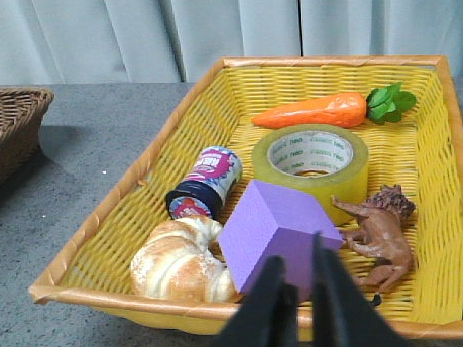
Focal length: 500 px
Going by the image alone, is the tape at (311, 161) on the right or the left of the croissant at (180, 262)? right
In this gripper-camera view, which is closer to the fingertips: the purple block at (274, 233) or the small dark jar at (204, 181)? purple block
In the picture, is the croissant at (180, 262) further left or further right than the brown toy animal at (382, 233)? left
